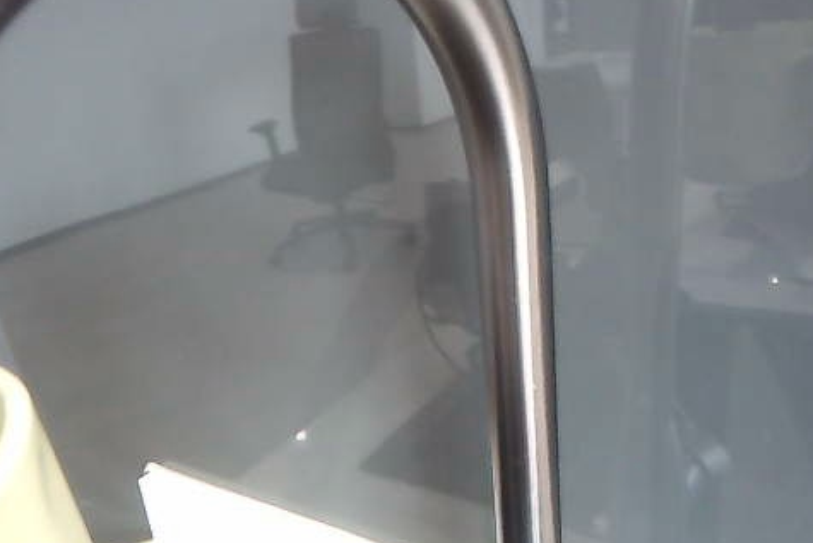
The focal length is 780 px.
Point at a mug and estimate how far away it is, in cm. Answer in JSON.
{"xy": [769, 88], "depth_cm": 25.0}
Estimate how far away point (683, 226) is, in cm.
28.2
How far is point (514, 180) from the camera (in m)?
0.222
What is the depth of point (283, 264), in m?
0.396
